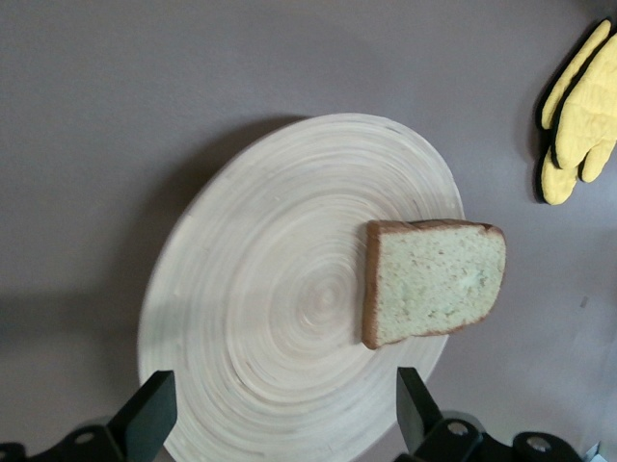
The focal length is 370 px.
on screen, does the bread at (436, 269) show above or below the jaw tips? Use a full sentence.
In the picture, the bread at (436, 269) is above the jaw tips.
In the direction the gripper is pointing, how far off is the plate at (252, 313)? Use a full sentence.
To be level with the plate at (252, 313), the gripper must still advance 0.112m.
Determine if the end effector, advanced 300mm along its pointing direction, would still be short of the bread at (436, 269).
nope
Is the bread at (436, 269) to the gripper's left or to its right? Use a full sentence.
The side of the gripper that the bread at (436, 269) is on is the right.
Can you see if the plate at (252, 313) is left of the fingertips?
yep
